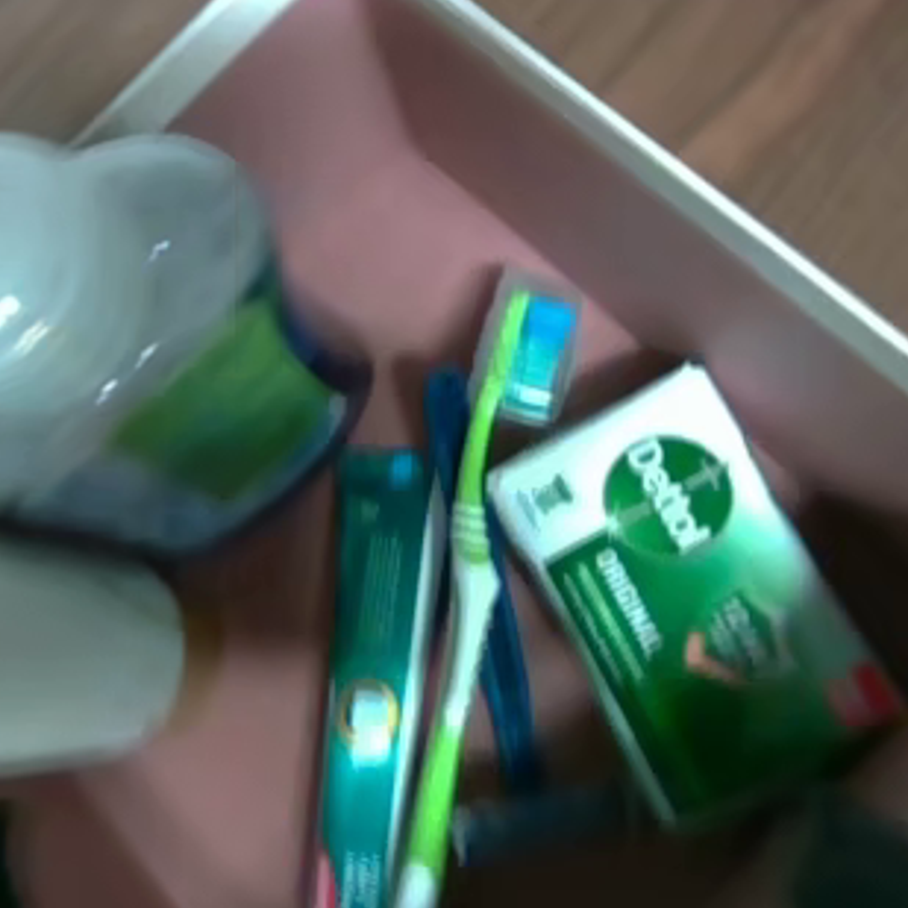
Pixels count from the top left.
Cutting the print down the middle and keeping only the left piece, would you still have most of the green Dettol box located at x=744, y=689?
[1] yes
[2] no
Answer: 2
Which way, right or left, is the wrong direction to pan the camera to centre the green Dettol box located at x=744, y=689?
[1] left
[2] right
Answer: 1
